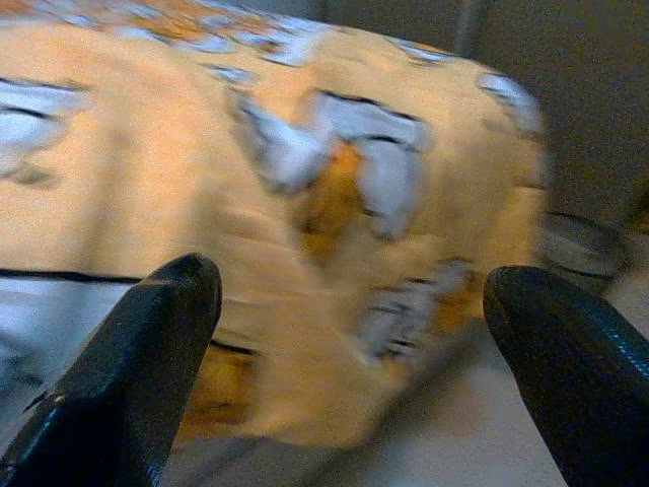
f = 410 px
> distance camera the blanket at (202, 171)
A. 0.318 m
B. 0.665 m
A
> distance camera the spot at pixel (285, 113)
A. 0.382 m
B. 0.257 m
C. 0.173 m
A
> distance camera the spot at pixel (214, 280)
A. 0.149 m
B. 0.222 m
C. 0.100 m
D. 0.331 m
C
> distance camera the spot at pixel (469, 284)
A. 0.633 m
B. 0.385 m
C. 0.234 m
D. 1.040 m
A
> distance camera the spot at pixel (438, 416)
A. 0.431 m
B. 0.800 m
B
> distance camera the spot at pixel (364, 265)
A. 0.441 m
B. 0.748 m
A
